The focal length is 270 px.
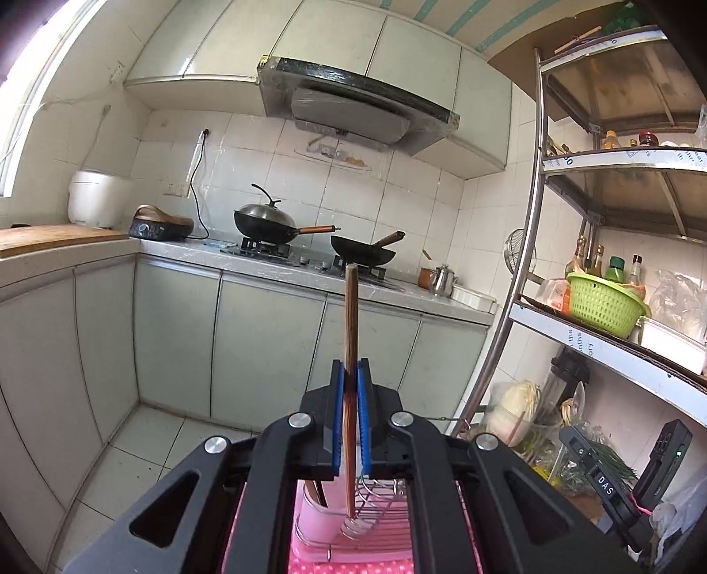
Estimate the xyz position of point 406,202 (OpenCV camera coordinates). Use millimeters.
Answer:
(330, -577, 1532)

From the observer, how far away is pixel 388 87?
864mm

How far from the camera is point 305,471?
0.066 meters

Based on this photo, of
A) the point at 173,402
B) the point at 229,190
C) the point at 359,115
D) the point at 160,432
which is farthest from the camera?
the point at 229,190

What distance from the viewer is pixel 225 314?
929 mm

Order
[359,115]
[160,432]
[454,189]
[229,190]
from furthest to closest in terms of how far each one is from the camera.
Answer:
[454,189]
[229,190]
[359,115]
[160,432]

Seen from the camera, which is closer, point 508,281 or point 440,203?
point 508,281

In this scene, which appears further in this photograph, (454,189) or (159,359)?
(454,189)

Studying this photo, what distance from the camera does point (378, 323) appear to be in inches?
41.50

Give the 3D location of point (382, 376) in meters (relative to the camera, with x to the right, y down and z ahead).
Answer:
(0.133, 0.329, 1.118)

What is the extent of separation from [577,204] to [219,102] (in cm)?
167.8

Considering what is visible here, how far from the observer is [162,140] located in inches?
44.76

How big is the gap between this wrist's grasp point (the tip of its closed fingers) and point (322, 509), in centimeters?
22.6

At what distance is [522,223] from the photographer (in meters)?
1.053

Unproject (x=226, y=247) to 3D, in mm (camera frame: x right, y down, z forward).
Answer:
(-527, -215, 1047)

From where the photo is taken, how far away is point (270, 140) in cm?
129.5

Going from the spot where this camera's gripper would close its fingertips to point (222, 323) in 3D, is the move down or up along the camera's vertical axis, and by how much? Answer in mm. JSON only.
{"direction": "down", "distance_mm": 58}

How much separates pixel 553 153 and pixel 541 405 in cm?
71.6

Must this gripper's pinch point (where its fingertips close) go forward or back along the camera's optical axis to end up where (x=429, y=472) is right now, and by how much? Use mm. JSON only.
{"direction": "back", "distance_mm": 73}

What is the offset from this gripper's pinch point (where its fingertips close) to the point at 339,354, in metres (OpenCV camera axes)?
(-0.046, 0.182, 0.925)

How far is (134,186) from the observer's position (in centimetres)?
115.9

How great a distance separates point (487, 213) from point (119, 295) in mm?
1765

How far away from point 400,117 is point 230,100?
88.0cm

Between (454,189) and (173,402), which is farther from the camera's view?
(454,189)

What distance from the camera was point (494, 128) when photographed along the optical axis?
1.098 meters

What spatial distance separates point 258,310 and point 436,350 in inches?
29.89

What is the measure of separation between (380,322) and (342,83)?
986 millimetres
